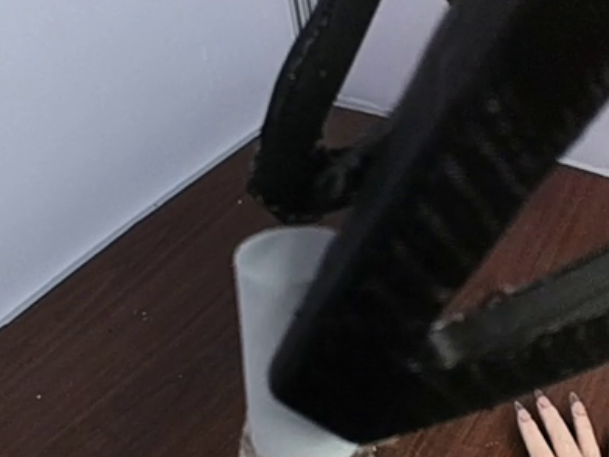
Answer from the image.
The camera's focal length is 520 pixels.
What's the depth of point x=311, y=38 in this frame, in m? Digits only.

0.091

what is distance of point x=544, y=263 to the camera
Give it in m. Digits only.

0.501

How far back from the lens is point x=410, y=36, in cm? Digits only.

71.8

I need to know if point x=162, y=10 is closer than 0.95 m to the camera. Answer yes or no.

Yes.

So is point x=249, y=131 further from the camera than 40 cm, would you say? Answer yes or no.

Yes.

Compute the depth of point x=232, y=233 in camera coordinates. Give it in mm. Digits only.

619

